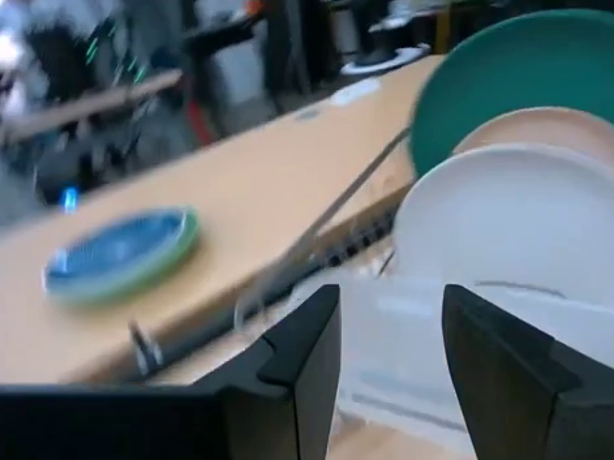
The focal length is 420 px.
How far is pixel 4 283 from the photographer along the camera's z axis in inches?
32.79

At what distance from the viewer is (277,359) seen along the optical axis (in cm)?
6.8

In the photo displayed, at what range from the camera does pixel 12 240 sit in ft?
3.397

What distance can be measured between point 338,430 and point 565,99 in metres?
0.344

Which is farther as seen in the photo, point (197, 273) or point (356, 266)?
point (197, 273)

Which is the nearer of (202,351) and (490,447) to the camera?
(490,447)

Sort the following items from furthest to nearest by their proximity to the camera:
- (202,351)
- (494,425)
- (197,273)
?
(197,273) > (202,351) > (494,425)

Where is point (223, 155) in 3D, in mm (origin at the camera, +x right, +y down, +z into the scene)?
(-231, -208, 1208)

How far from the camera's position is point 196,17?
3.000m

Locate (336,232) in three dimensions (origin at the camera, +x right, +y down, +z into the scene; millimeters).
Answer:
(49, 4, 670)

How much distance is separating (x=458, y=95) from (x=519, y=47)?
0.210 ft

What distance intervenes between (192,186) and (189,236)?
374 mm

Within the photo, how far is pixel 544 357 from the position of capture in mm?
64

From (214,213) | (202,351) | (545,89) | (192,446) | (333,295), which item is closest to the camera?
(192,446)

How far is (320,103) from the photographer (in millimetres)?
1457

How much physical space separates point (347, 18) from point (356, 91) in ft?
2.781

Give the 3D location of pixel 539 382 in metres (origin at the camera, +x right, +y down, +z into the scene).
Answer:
(0.034, 0.022, 0.058)

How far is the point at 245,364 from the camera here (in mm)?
66

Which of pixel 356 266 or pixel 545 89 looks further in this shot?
pixel 356 266

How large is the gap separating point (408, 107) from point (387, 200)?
52.9 centimetres

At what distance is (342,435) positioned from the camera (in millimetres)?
361

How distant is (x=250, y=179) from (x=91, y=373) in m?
0.558

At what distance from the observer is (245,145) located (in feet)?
4.083
